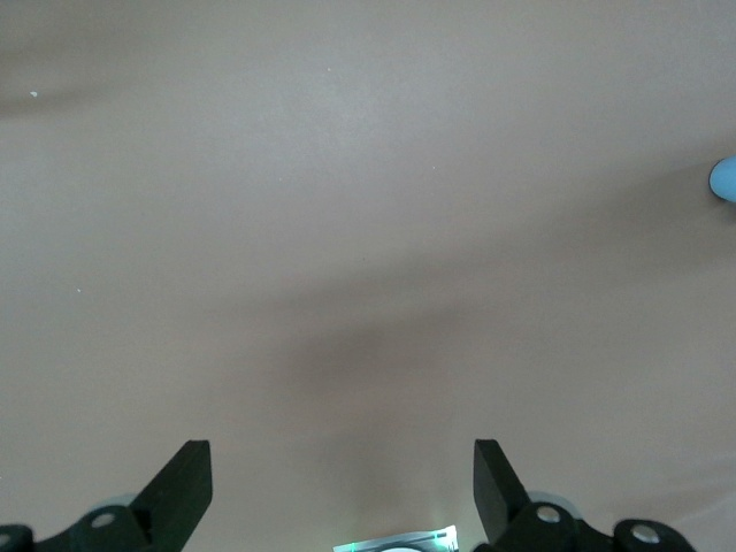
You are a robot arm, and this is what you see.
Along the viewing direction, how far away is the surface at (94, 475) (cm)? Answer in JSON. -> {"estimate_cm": 62.8}
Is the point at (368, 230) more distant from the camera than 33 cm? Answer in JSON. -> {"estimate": true}
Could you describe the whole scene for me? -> Most of the view is an empty, greyish-beige surface with blurry shadows running across it. Two black gripper fingers with round metal fasteners reach in from the bottom, and a shiny, pale object with greenish glints is partly visible between them. At the right edge, a rounded blue object is cut off by the frame.
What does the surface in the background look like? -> It is a plain, smooth, greyish-beige surface with soft shadows and a few tiny pale specks.
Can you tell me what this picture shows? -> It shows a mostly bare greyish-beige surface with two black gripper fingers at the bottom, a shiny pale object between them, and part of a rounded blue object at the right edge.
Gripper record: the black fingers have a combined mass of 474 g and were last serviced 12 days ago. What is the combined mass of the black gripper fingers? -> The black gripper fingers have a combined mass of 474 g.
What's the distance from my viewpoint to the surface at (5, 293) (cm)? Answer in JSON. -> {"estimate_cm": 56.0}
